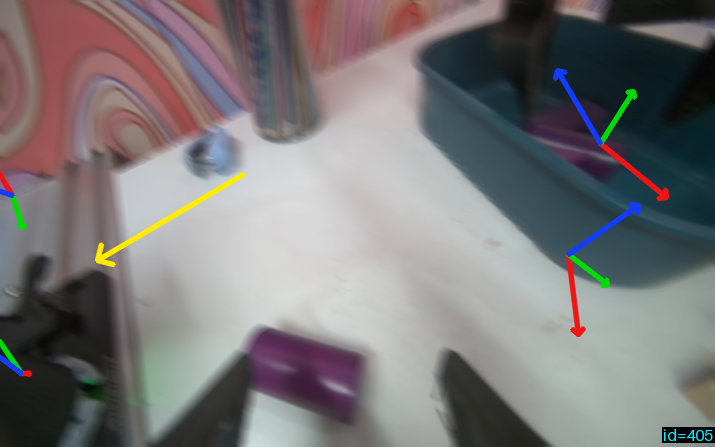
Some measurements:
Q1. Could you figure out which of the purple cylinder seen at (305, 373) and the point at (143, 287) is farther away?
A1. The point at (143, 287).

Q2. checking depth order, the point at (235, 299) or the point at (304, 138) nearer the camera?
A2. The point at (235, 299).

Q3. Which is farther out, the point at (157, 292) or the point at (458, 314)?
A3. The point at (157, 292).

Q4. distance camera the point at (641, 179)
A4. Approximately 196 mm.

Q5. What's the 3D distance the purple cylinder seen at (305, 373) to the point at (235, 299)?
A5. Approximately 88 mm.

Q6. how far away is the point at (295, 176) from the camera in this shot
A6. Approximately 256 mm.

